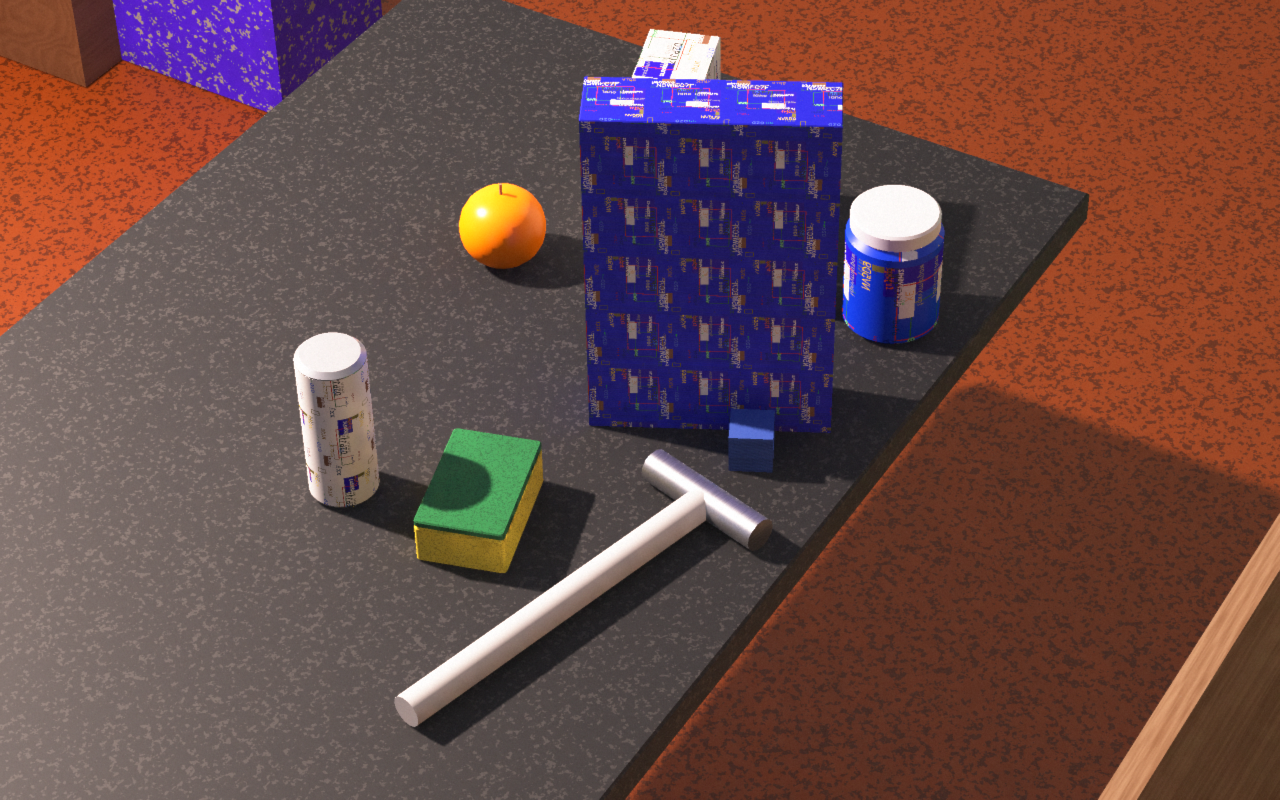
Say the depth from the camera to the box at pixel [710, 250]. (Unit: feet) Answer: ~6.9 feet
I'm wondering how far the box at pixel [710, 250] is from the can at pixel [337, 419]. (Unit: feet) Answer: ~1.0 feet
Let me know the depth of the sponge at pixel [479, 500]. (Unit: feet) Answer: ~6.9 feet
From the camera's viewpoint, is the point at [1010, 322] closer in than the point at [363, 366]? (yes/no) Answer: no
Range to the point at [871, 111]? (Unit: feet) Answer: ~12.1 feet
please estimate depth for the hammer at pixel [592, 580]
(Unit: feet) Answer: ~6.8 feet
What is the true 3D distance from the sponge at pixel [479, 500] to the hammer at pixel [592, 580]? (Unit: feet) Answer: ~0.4 feet
